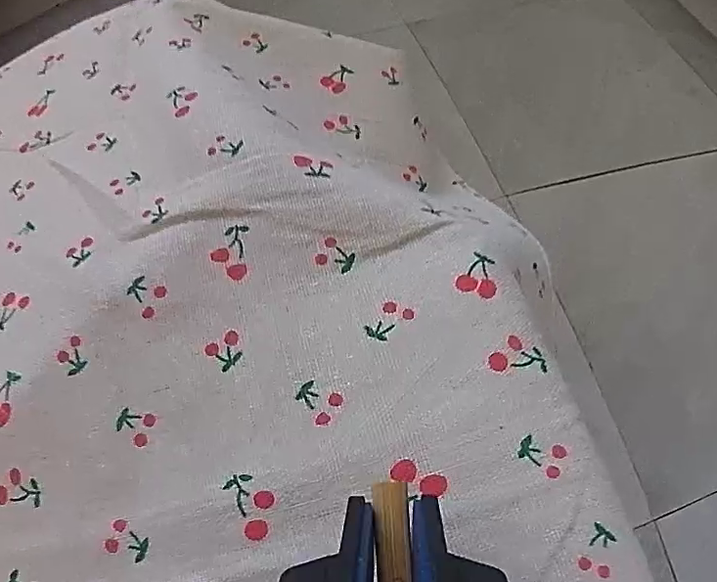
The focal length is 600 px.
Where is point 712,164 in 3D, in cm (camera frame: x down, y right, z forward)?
(-13.6, 34.7, 51.8)

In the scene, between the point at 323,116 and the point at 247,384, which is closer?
the point at 247,384

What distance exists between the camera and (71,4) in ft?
2.876

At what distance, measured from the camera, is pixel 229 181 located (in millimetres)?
196

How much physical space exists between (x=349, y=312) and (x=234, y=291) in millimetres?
36

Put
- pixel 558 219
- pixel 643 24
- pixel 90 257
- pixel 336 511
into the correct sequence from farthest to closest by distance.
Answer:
pixel 643 24 > pixel 558 219 > pixel 90 257 > pixel 336 511

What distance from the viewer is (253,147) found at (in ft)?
0.660

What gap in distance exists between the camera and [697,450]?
0.380m

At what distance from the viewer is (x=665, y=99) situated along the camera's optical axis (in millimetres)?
572

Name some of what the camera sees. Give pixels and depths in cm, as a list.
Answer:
- floor (698, 213): 48.9 cm

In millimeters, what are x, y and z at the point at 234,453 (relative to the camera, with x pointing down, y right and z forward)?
(43, -34, 156)

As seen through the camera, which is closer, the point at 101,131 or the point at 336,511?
the point at 336,511

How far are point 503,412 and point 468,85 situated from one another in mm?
526

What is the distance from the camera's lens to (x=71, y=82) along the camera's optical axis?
9.91 inches

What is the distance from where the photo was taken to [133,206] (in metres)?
0.199

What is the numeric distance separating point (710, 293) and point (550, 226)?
0.151 meters

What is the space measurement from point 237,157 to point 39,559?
0.142 m

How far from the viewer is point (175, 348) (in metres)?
0.172
